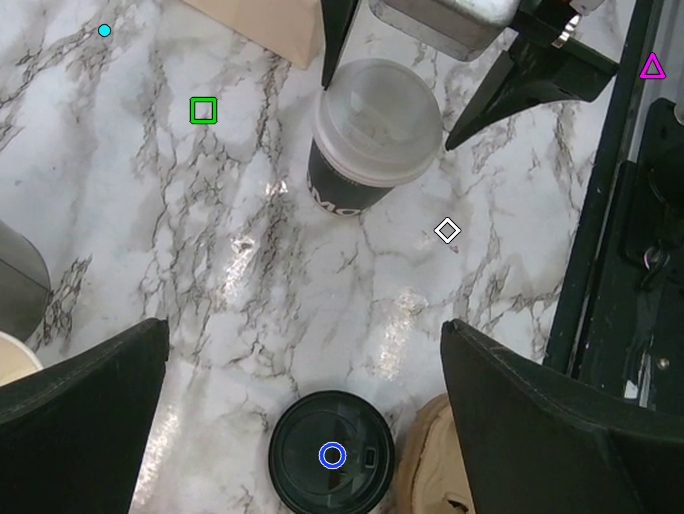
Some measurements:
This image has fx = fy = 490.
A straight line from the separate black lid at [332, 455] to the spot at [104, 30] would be 0.402 m long.
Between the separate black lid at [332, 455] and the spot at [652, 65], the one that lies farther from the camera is the spot at [652, 65].
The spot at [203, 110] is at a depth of 0.416 m.
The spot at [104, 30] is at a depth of 0.415 m.
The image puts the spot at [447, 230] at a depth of 0.440 m.
